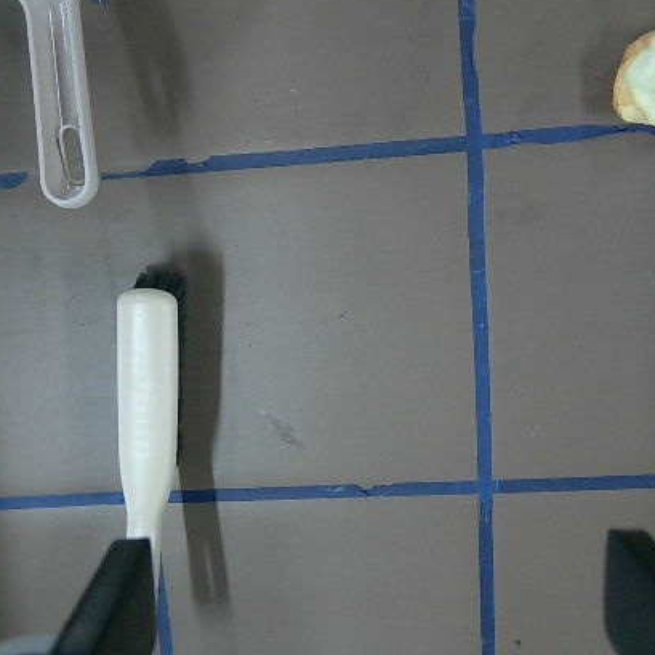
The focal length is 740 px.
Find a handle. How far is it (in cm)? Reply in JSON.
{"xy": [68, 167], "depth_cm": 43.7}
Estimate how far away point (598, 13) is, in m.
0.46
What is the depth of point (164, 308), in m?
0.47
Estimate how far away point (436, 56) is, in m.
0.47
